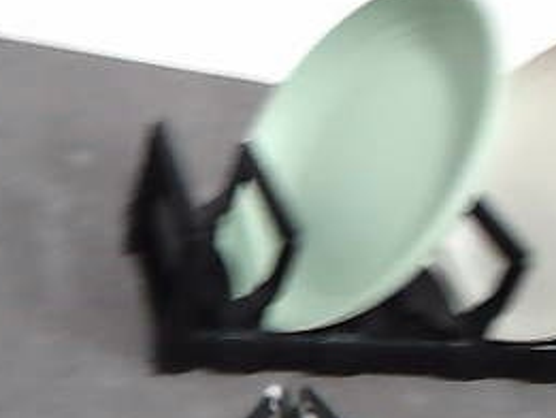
**Question:** Compute the depth of pixel column 222, row 350 in camera coordinates. [inches] Leave out the unit.
**Answer:** 18.7

**Question:** Compute the depth of pixel column 371, row 214 in camera coordinates. [inches] Leave out the unit.
**Answer:** 19.8

**Question:** Compute the depth of pixel column 92, row 306 in camera coordinates. [inches] Leave out the unit.
**Answer:** 20.0

**Question:** Compute the depth of pixel column 88, row 67 in camera coordinates. [inches] Leave out the unit.
**Answer:** 31.0

**Question:** Compute the depth of pixel column 552, row 229 in camera coordinates. [inches] Leave out the unit.
**Answer:** 21.7

**Question:** Compute the depth of pixel column 365, row 233 in camera coordinates. [inches] Leave out the unit.
**Answer:** 19.6

**Question:** Guess how far pixel column 94, row 94 is from the lens. [inches] Leave out the unit.
**Answer:** 29.3

**Question:** Can you estimate how far pixel column 365, row 233 is from pixel column 88, row 67 (inches)? Leave out the unit.
**Answer:** 14.7

